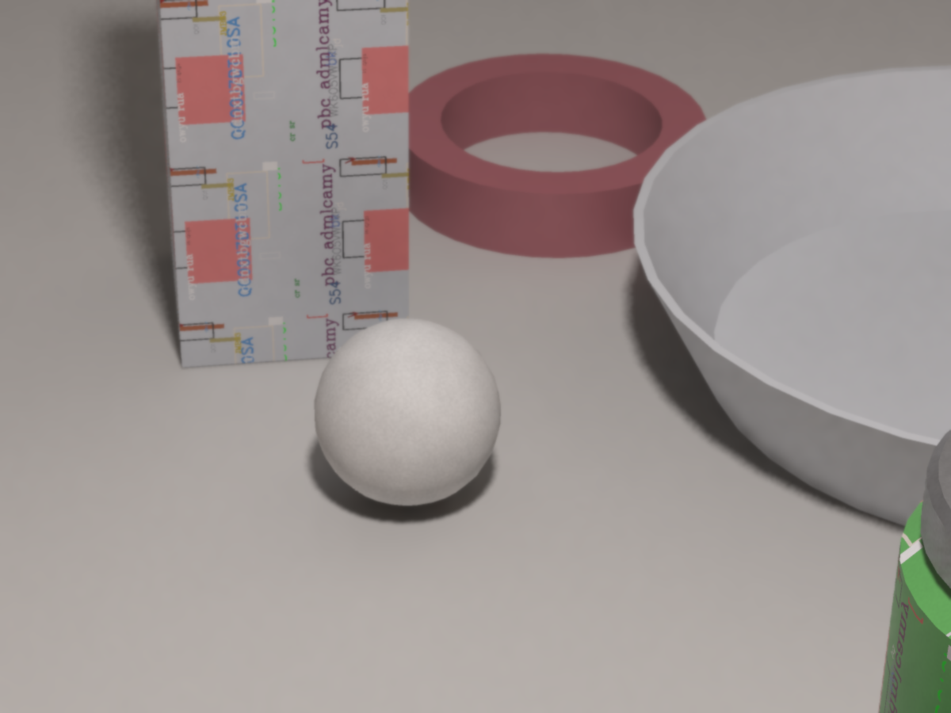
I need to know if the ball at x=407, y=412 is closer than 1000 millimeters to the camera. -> yes
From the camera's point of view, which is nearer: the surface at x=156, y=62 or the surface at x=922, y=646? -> surface at x=922, y=646
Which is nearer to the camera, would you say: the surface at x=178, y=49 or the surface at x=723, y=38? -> surface at x=178, y=49
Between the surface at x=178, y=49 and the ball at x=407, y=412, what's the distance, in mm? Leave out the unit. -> 126
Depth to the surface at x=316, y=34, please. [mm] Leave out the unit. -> 692
